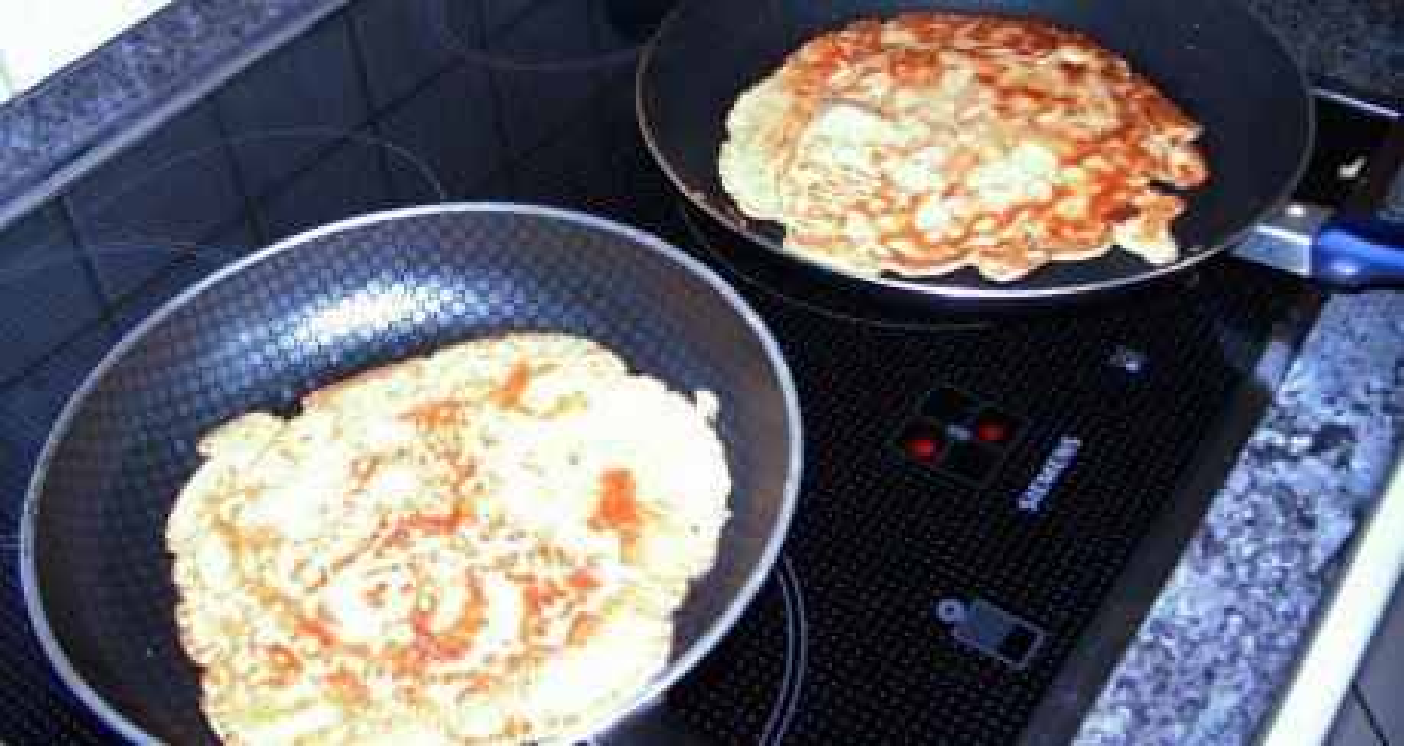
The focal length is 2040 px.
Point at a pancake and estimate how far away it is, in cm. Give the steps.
Pixel: (958, 148)
Opposite edges: (726, 142), (1203, 160)
Span in pixels = sqrt((1203 - 726)**2 + (160 - 142)**2) = 477 px
Real span ~ 20.0 cm
Depth = focal length * real span / span in pixels = 2040 * 20.0 / 477 = 85.5 cm
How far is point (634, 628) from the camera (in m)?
0.693
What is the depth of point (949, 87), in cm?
88.0
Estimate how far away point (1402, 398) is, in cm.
74.2
